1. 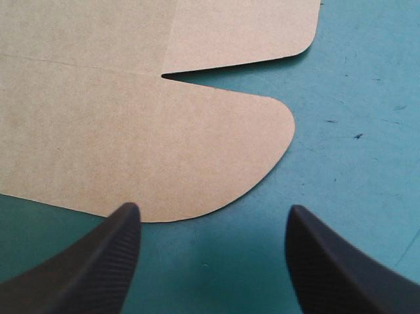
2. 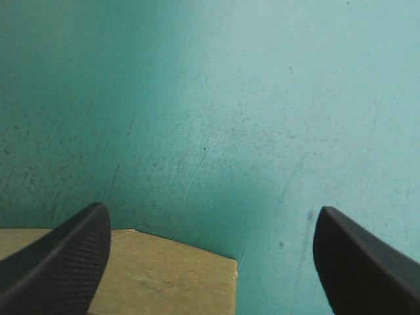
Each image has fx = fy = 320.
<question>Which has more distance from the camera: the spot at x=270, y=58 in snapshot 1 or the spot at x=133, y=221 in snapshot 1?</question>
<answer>the spot at x=270, y=58 in snapshot 1</answer>
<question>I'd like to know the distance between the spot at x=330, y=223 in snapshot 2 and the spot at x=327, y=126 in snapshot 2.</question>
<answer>0.227 metres</answer>
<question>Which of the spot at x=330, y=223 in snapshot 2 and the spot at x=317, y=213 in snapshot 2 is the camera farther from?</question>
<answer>the spot at x=317, y=213 in snapshot 2</answer>
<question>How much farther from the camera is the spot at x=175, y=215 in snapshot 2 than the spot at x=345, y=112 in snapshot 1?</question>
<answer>0.108 metres</answer>
